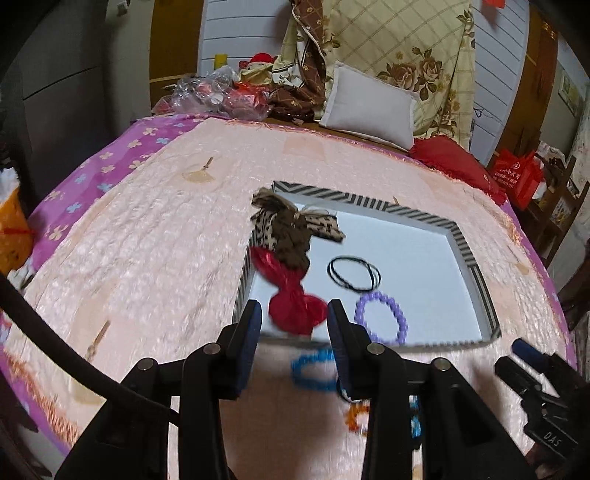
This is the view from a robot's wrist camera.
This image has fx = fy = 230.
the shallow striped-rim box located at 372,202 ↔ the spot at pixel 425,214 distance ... 100 millimetres
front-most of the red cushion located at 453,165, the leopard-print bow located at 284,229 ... the leopard-print bow
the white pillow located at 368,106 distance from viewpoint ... 770 millimetres
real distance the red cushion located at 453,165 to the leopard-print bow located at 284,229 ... 716 millimetres
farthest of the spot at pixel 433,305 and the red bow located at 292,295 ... the spot at pixel 433,305
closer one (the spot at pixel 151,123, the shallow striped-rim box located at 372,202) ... the shallow striped-rim box located at 372,202
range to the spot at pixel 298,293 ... 223 millimetres
